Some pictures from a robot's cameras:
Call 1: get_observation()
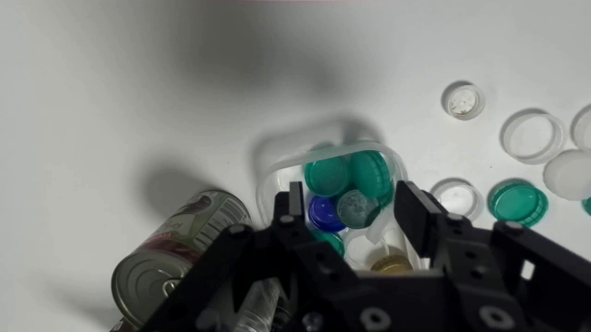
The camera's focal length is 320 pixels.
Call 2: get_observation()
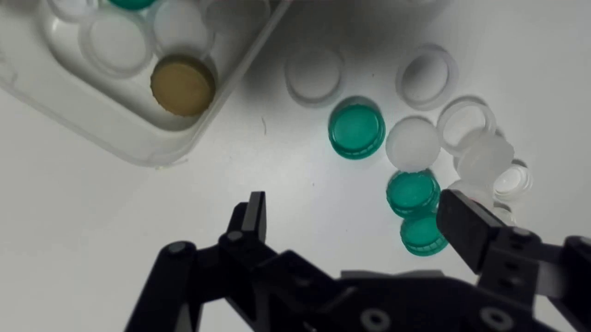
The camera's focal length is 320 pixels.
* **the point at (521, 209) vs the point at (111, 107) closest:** point at (111, 107)
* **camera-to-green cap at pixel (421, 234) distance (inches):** 10.5
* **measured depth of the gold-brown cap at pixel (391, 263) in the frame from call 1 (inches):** 11.2
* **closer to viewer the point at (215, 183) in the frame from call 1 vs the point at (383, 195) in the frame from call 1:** point at (383, 195) in the frame from call 1
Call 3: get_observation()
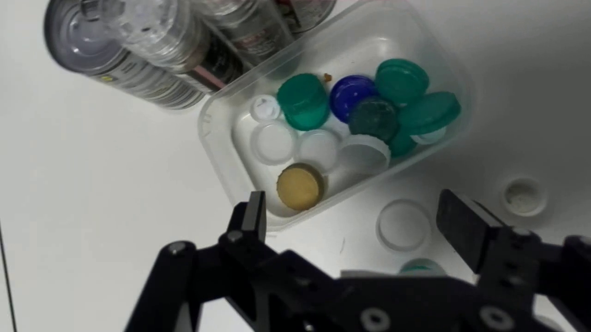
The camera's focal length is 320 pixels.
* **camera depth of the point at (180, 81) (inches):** 10.2
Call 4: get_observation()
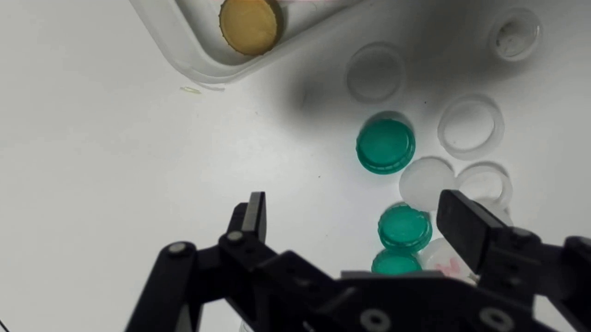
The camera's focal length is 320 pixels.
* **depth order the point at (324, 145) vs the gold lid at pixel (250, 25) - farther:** point at (324, 145)
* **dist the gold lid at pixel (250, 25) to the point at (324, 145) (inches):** 3.8
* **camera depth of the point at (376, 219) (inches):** 10.0
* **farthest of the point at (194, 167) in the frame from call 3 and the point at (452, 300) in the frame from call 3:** point at (194, 167) in the frame from call 3
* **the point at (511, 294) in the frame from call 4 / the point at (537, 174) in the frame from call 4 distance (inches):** 7.8
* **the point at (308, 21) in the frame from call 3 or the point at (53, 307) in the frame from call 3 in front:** point at (308, 21) in the frame from call 3
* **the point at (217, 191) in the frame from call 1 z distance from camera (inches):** 12.1
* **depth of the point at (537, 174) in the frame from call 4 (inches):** 9.1
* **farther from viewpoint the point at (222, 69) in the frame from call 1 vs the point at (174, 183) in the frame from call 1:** point at (174, 183) in the frame from call 1
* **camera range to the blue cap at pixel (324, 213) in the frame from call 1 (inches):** 11.2
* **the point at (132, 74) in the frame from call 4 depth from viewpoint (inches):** 8.8
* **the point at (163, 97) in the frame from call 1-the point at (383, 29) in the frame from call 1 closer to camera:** point at (383, 29) in the frame from call 1
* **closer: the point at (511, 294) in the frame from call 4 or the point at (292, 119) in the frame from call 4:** point at (511, 294) in the frame from call 4
